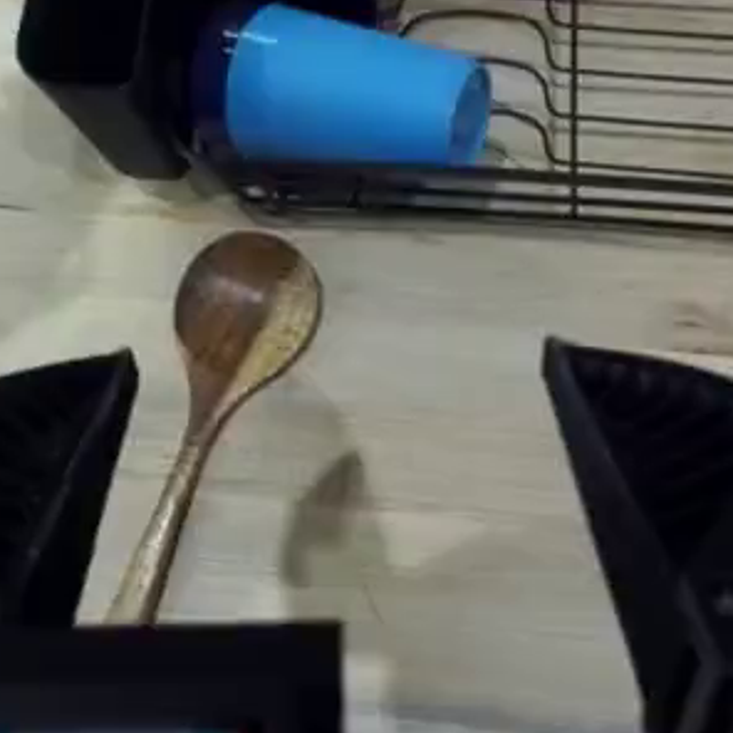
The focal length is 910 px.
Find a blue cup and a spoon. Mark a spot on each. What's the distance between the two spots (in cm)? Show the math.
Blue cup: at (313, 87), depth ~ 38.8 cm
Spoon: at (248, 300), depth ~ 44.5 cm
Difference across the image ~ 9.8 cm
Depth difference = 44.5 - 38.8 = 5.7 cm
Distance = sqrt(difference across the image**2 + depth difference**2) = sqrt(9.8**2 + 5.7**2) = 11.3 cm
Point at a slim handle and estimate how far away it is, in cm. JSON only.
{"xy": [144, 583], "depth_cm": 41.5}
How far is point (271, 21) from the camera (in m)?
0.402
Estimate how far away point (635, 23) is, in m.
0.497
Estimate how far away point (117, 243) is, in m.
0.479
